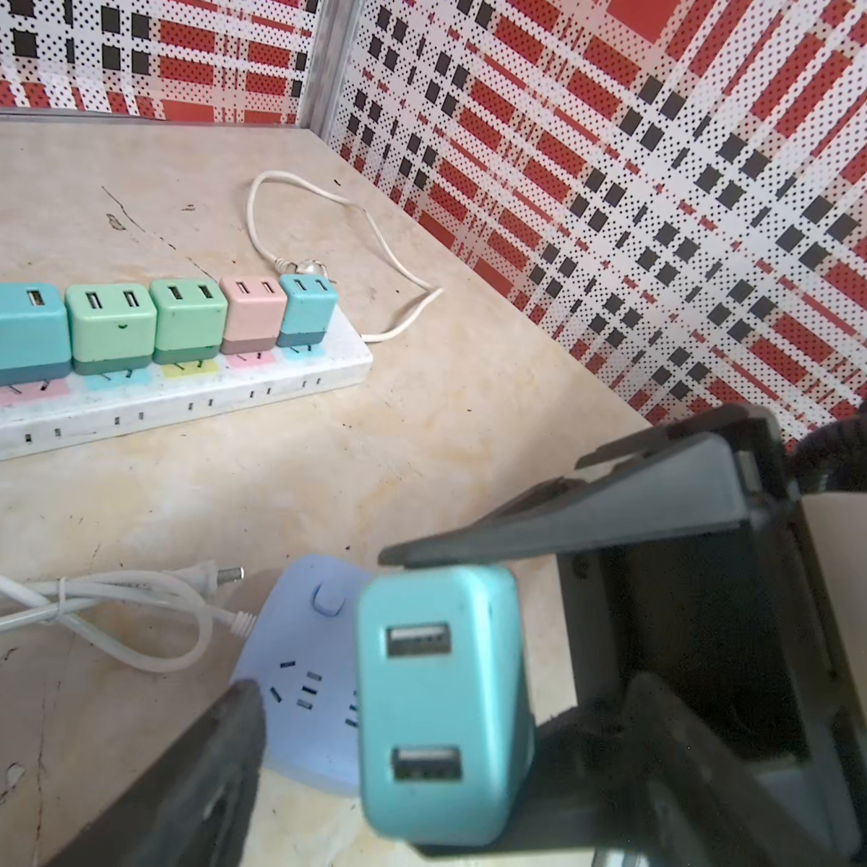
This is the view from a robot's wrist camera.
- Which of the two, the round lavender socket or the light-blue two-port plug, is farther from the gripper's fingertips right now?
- The round lavender socket
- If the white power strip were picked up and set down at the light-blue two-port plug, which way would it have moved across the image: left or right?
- Right
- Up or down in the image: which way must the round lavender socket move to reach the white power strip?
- Up
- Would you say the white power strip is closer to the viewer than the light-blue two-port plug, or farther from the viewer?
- Farther
